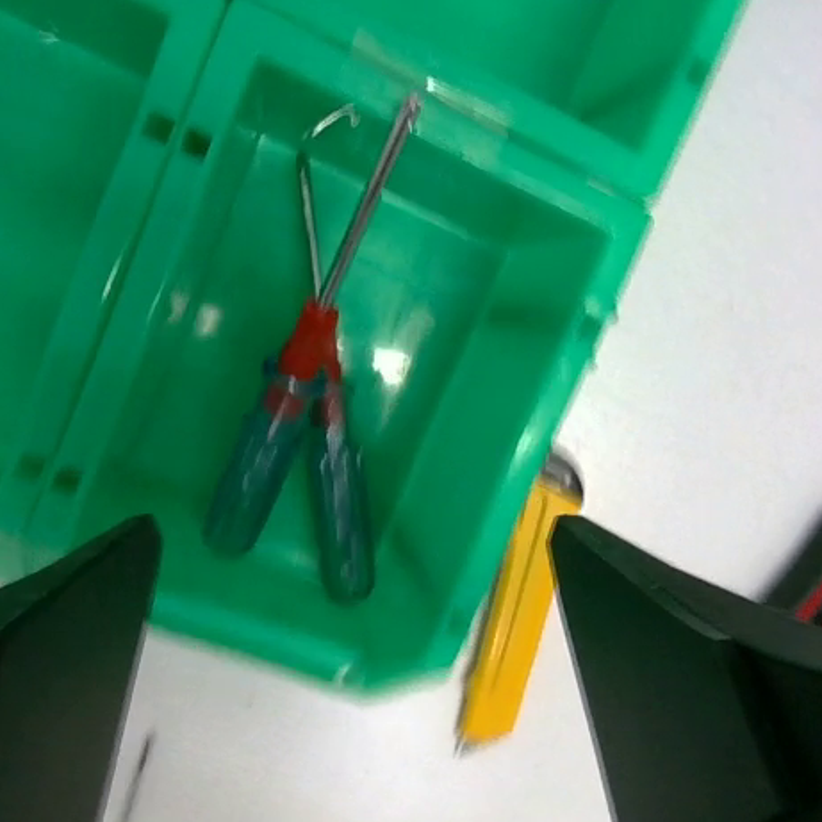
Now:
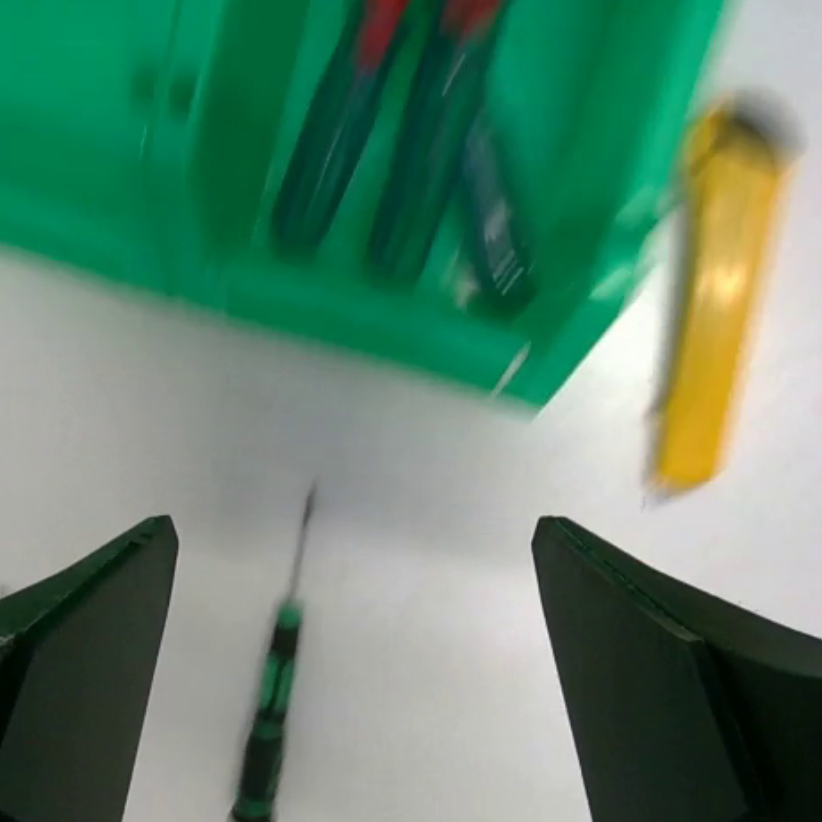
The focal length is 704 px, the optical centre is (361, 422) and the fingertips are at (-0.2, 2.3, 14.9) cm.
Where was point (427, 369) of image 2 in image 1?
[267, 661]
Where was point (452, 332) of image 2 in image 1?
[292, 632]
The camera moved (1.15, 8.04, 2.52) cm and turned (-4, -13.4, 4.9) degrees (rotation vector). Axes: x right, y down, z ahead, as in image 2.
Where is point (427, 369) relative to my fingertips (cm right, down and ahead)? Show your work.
Same point in image 1: (267, 661)
Lens distortion: small
Without the rotation = (267, 661) rotated by (4, 13.4, -4.9) degrees = (451, 607)
Parallax in y = 607 - 369 = 238 px
Pixels from centre = 607 - 422 = 185 px
Depth = (focal length · move down - pixels from centre · move ahead) / parallax = (704 · 8.04 - 185 · 2.52) / 238 = (5660.16 - 466.2) / 238 = 5193.96 / 238 = 21.8 cm
Right of the camera = (x - centre x) · depth / focal length = (427 - 361) · 21.8 / 704 = 2.0 cm
Down from the camera = (y - centre y) · depth / focal length = (369 - 422) · 21.8 / 704 = -1.6 cm
From the fingertips = (right, down, depth) - fingertips = (2.0, -1.6, 21.8) - (-0.2, 2.3, 14.9) = (2.2, -3.9, 6.9) cm
Would the fingertips close on that exact spot? no
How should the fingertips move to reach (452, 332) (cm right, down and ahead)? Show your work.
Same point in image 1: (292, 632)
Lens distortion: small
Without the rotation = (292, 632) rotated by (4, 13.4, -4.9) degrees = (473, 579)
Parallax in y = 579 - 332 = 247 px
Pixels from centre = 579 - 422 = 157 px
Depth = (focal length · move down - pixels from centre · move ahead) / parallax = (704 · 8.04 - 157 · 2.52) / 247 = (5660.16 - 395.64) / 247 = 5264.52 / 247 = 21.3 cm
Right of the camera = (x - centre x) · depth / focal length = (452 - 361) · 21.3 / 704 = 2.8 cm
Down from the camera = (y - centre y) · depth / focal length = (332 - 422) · 21.3 / 704 = -2.7 cm
From the fingertips = (right, down, depth) - fingertips = (2.8, -2.7, 21.3) - (-0.2, 2.3, 14.9) = (3.0, -5.0, 6.4) cm
Would the fingertips close on that exact spot? no
